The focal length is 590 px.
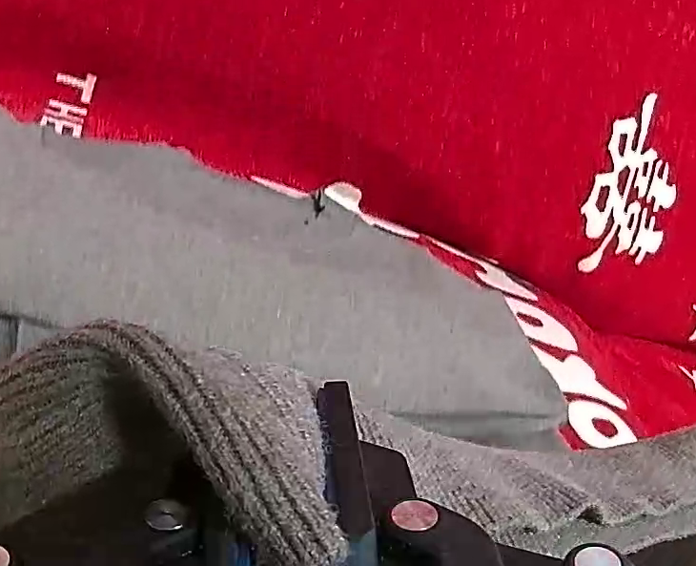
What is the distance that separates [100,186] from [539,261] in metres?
0.454

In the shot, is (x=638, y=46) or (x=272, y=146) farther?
(x=638, y=46)

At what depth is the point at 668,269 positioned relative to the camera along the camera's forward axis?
0.695m

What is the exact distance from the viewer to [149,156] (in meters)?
0.394

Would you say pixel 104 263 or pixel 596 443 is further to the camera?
pixel 596 443

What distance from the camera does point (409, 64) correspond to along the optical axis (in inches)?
17.59

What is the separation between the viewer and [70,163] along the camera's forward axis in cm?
33.5

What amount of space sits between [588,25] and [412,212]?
25.9cm

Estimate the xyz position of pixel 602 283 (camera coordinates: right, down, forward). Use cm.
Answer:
(30.3, 0.3, 65.6)

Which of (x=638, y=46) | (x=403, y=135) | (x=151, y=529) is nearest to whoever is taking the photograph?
(x=151, y=529)

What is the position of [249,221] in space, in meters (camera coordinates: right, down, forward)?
(-0.069, -0.043, 0.409)

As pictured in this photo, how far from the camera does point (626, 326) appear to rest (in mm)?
732

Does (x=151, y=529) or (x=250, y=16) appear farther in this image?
(x=250, y=16)

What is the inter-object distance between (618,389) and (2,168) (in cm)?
61.0

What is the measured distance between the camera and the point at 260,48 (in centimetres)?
40.6

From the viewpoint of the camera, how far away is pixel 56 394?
0.099 meters

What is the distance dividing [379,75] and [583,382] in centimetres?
34.0

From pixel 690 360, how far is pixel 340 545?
91.9cm

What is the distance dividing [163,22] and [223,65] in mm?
56

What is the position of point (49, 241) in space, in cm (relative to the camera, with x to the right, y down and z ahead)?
(-14.6, -1.9, 26.2)

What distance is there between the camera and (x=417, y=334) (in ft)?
1.319

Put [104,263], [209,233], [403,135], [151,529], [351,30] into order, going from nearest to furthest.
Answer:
1. [151,529]
2. [104,263]
3. [209,233]
4. [351,30]
5. [403,135]

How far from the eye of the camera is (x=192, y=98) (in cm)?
43.0
